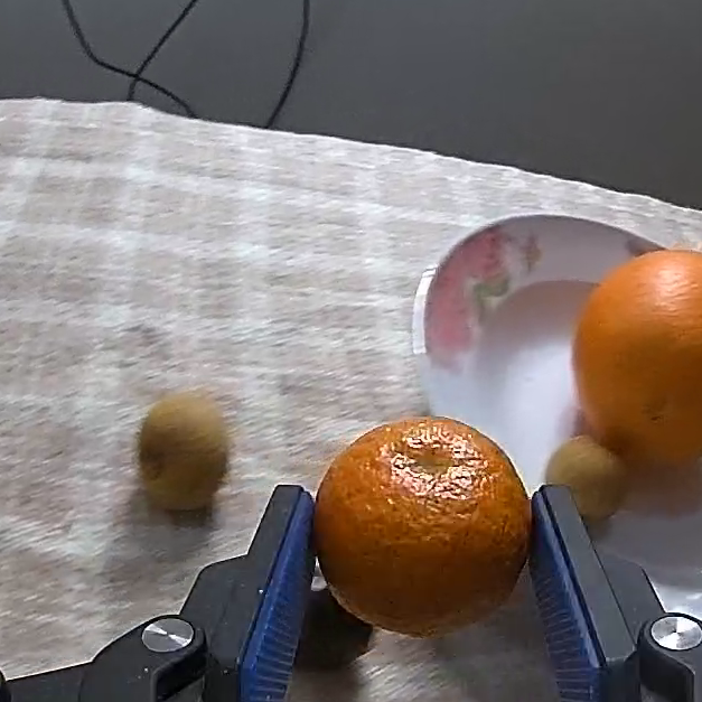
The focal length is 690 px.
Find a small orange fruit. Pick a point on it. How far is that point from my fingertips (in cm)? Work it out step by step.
Where the fingertips would meet: pixel (421, 507), depth ~ 13.1 cm
Small orange fruit: pixel (420, 530), depth ~ 10.6 cm
Ahead = object depth - fingertip depth = 10.6 - 13.1 = -2.5 cm
Right of the fingertips ~ 0.0 cm
Down from the fingertips ~ -0.3 cm
Straight-line distance = sqrt(ahead**2 + right**2 + down**2) = sqrt((-2.5)**2 + 0.0**2 + (-0.3)**2) = 2.5 cm
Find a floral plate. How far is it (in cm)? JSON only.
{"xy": [494, 312], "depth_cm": 23.4}
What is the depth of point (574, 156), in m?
0.700
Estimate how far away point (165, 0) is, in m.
0.469
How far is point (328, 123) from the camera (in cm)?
61.6
